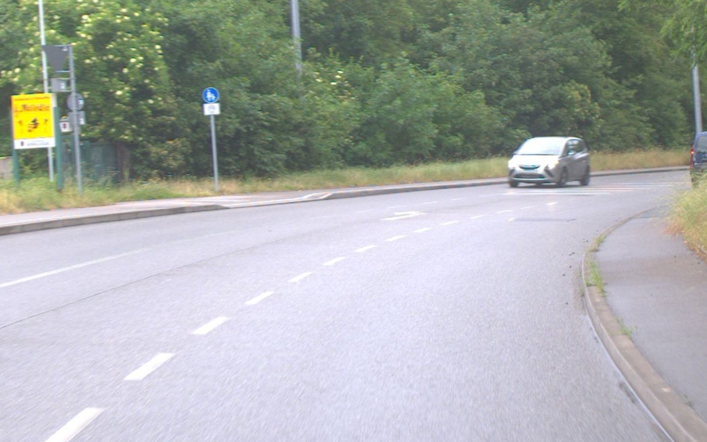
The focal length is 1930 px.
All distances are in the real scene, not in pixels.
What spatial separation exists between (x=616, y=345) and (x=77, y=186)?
29275 mm

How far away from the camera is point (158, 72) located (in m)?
53.1

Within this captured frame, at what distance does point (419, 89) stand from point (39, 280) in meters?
59.2

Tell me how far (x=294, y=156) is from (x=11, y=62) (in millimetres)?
10342

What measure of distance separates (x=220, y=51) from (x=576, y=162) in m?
12.9

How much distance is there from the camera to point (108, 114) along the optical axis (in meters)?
53.2

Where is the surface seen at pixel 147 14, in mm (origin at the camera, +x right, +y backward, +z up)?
(-5751, -53730, 5726)

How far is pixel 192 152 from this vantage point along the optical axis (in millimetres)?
54590

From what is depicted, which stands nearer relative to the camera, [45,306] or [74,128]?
[45,306]

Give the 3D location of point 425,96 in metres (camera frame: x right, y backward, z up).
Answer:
(2.87, -77.66, 4.96)

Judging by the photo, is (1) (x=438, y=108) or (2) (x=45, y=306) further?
(1) (x=438, y=108)

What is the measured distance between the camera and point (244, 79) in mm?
58067

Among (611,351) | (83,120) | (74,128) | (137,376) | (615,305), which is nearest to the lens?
(137,376)

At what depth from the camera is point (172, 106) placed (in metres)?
54.3

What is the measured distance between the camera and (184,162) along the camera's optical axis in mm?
54327

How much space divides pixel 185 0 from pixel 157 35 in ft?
11.9

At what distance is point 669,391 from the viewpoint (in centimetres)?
1144

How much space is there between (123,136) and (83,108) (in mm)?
1369

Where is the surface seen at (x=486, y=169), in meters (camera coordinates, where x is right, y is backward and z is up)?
(5.04, -73.48, 1.95)

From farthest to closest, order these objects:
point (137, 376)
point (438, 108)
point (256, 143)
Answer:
point (438, 108), point (256, 143), point (137, 376)

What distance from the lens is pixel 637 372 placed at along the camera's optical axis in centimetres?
1269

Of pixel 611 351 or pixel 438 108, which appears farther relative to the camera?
pixel 438 108

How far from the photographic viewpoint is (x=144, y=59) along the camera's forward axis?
173ft
